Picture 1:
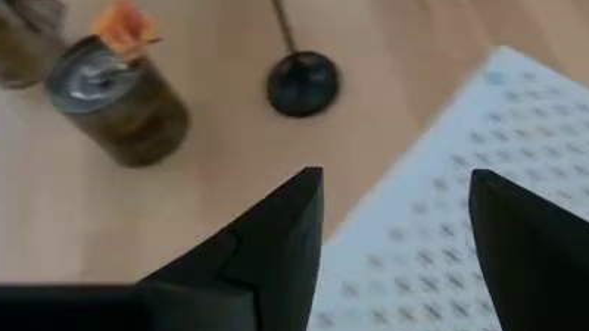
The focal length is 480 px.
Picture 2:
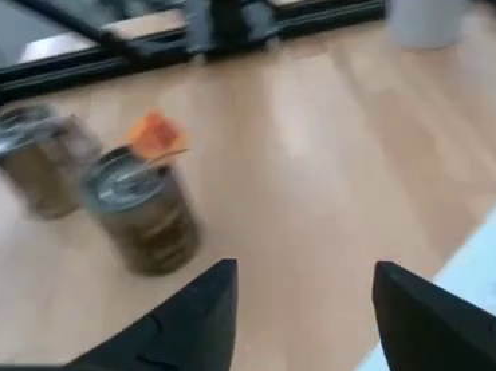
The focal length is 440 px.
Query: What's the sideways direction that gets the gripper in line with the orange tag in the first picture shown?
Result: Left.
